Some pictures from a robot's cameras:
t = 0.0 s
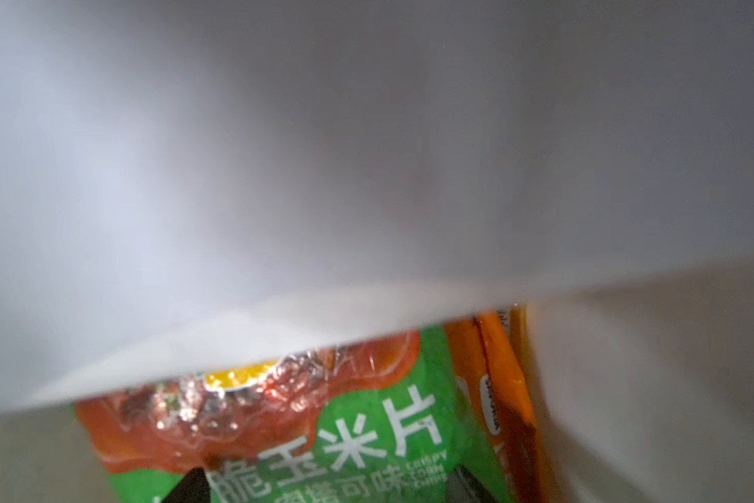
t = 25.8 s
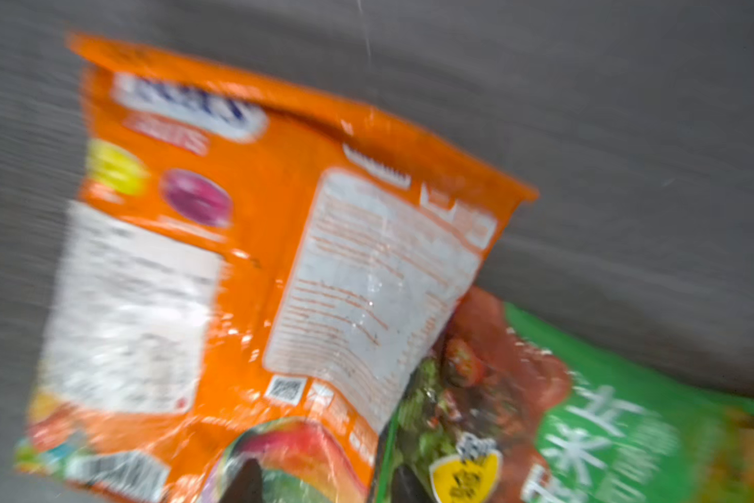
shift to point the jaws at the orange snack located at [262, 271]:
Left: 0.7 inches / up: 1.8 inches.
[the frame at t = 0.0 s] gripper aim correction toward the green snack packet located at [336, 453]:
Right: 0.1 inches / up: 0.3 inches.
